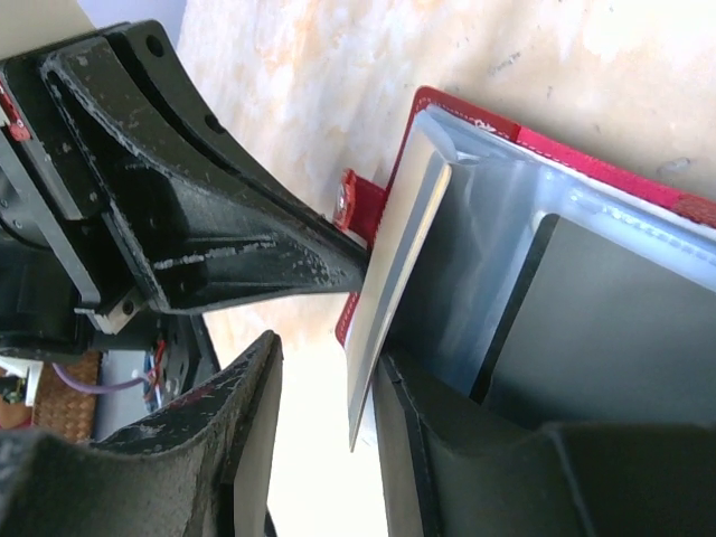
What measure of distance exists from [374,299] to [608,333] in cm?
6.5

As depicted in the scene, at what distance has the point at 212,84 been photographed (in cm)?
41.3

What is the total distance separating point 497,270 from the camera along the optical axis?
133mm

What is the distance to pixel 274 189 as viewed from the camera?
177 millimetres

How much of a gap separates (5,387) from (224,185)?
1.329m

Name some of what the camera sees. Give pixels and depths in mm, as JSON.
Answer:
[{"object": "dark card", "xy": [650, 337], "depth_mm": 102}, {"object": "card leaf", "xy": [397, 257], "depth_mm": 129}]

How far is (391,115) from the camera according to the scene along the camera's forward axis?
193mm

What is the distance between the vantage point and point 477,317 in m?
0.137

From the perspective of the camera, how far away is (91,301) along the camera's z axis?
17.8 centimetres

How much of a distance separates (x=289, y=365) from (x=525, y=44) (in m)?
0.175

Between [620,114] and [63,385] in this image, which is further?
[63,385]

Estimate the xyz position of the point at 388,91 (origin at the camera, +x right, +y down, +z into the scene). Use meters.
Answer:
(0.012, -0.071, 0.196)

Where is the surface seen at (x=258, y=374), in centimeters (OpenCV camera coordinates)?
(-2.2, 2.3, 10.5)

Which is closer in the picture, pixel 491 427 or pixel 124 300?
pixel 491 427

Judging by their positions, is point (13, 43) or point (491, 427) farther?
point (13, 43)

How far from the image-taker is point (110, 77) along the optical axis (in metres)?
0.149

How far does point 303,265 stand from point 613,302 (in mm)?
106

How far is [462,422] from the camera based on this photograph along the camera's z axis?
0.078 meters
